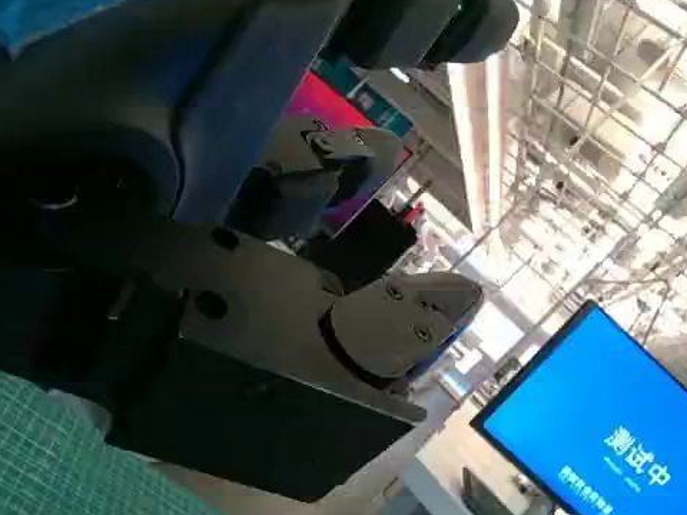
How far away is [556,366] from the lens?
1.068 meters

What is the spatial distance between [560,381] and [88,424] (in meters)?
0.886

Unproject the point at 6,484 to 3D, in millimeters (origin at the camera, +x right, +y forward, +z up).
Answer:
(-196, 321, -132)

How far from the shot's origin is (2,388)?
1.245 feet

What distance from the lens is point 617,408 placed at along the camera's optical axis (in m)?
1.064

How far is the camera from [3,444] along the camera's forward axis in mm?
343

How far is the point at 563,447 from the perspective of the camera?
1.054 metres

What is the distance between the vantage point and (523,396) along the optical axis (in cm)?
105.8

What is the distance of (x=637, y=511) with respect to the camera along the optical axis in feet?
3.409

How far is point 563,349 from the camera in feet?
3.521

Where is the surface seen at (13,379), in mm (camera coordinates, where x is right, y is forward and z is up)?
(-236, 396, -87)

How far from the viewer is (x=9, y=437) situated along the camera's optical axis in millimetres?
350

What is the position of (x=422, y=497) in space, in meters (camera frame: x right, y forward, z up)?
(0.135, 0.962, -0.408)
